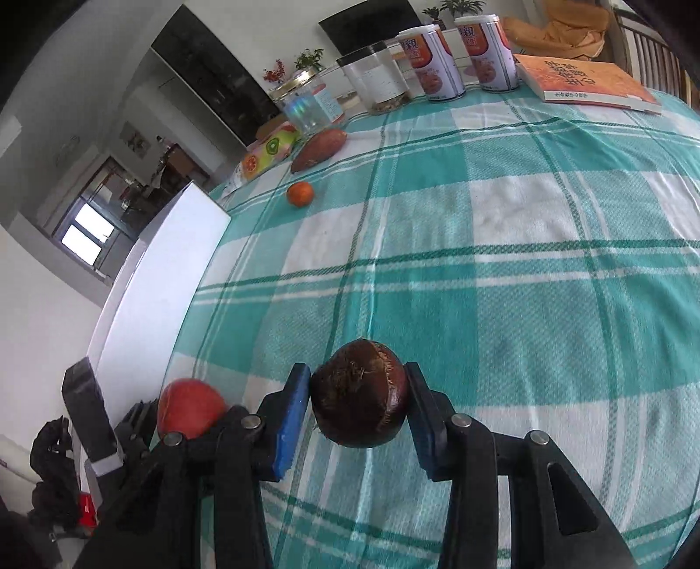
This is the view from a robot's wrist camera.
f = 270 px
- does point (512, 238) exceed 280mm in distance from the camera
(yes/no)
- No.
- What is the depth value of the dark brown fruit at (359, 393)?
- 9.6cm from the camera.
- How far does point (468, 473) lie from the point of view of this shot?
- It's about 5.2cm away.
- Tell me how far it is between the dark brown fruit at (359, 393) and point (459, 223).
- Estimated: 14.2cm.
